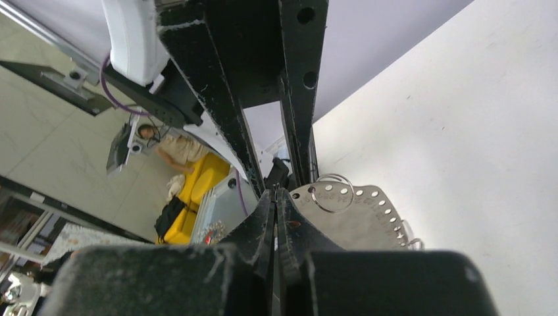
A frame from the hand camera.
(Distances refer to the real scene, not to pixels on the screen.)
the spot at 530,88 to the spot at 174,178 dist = 117.1 inches
the spot at 530,88 or the spot at 174,178 in front = The spot at 530,88
the spot at 326,77 or the spot at 533,62 in front = The spot at 533,62
viewer distance to the spot at 181,222 = 97.8 inches
